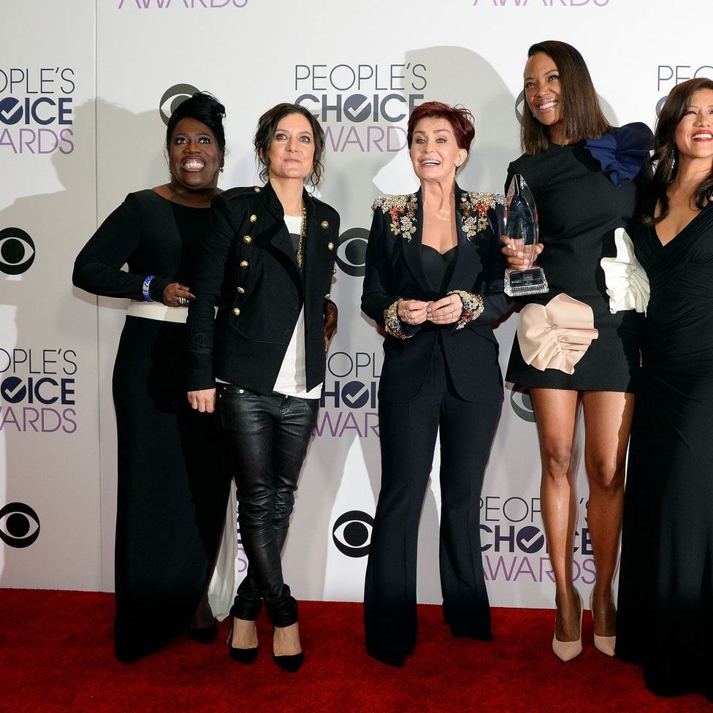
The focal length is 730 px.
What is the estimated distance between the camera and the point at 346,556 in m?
3.35

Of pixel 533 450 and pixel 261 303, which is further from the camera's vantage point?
pixel 533 450

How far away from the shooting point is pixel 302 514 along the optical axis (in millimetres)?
3346

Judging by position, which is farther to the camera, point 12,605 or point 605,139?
point 12,605

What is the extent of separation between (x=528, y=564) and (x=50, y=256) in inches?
102

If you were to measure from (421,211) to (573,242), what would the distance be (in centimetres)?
56

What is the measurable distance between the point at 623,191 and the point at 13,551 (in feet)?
10.2

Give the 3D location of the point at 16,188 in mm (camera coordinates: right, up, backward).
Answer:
(-1578, 778, -3381)

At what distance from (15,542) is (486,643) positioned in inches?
87.5

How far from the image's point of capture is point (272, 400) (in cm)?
251

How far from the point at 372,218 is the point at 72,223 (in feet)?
4.51

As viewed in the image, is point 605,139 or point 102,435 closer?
point 605,139

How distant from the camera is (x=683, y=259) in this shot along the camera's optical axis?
7.98ft

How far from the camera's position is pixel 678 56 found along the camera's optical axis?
3072 mm

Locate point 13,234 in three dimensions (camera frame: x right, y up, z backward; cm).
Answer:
(-160, 57, -339)

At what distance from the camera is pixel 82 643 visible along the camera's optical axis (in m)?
2.82

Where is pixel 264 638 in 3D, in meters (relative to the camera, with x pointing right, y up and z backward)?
(-0.36, -1.10, -2.83)

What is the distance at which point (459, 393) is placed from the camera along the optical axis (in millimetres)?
2611

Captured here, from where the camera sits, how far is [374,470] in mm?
3314

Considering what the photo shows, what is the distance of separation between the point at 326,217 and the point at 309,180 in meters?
0.58

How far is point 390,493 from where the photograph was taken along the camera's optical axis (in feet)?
8.81
